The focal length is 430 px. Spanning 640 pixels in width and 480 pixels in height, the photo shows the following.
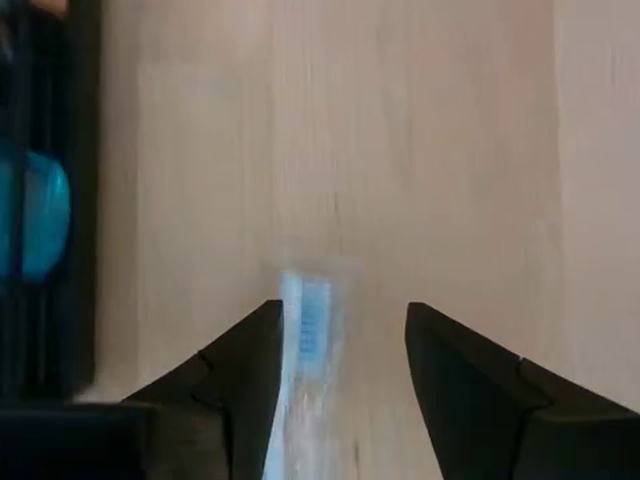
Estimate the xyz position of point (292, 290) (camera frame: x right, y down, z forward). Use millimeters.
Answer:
(-9, 16, 141)

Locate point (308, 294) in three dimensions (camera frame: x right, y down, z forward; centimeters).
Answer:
(-0.4, 1.8, 14.1)

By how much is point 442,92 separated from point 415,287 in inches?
2.53

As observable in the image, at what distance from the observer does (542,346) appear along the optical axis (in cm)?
13.8

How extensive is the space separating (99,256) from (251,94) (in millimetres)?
76

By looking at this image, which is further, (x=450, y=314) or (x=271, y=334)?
(x=450, y=314)

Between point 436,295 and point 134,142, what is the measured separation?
0.11m

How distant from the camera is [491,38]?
0.469ft

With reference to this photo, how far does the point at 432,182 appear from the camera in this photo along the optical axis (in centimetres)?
14.2

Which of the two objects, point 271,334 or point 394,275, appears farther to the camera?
point 394,275

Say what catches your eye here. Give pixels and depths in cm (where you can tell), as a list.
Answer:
- caddy wall (74,200): 13.5 cm
- clear-wrapped toothbrush (303,310)

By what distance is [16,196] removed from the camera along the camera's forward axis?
0.391ft

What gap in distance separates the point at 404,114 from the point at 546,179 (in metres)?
0.05

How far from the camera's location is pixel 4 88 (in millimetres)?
125

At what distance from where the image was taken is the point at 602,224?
139 millimetres

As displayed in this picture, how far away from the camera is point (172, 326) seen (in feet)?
0.47

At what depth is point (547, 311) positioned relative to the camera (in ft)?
0.46
